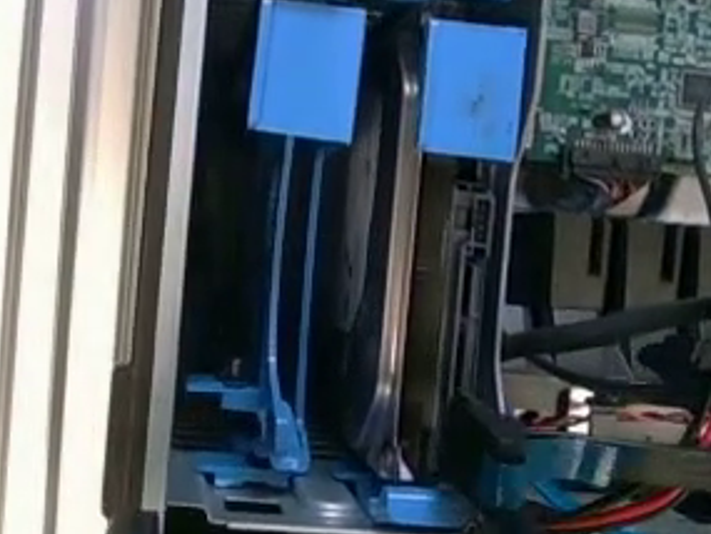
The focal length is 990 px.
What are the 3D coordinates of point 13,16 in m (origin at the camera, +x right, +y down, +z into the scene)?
(-0.120, -0.088, 0.332)

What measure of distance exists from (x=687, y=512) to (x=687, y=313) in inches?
2.06

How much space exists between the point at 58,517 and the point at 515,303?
0.18m

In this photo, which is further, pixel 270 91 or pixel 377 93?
pixel 377 93

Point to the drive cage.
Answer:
[198, 253]

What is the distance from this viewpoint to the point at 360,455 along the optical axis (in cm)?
22.6

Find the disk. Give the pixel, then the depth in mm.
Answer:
[422,253], 205 mm

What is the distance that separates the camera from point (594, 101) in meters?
0.35

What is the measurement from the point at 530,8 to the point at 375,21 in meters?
0.04

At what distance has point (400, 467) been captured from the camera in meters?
0.20

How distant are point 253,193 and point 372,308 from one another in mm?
38

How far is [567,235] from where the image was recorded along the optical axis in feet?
0.89

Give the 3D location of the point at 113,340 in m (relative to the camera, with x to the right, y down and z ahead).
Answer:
(-0.087, 0.026, 0.345)

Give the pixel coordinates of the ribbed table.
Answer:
(21, 131)

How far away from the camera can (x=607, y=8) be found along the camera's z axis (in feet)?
1.14

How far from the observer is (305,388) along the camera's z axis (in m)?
0.23

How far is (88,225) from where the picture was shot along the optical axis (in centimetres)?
34.1

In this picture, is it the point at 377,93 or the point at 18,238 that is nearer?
the point at 377,93

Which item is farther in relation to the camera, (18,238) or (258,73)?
(18,238)

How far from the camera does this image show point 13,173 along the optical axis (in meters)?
0.33
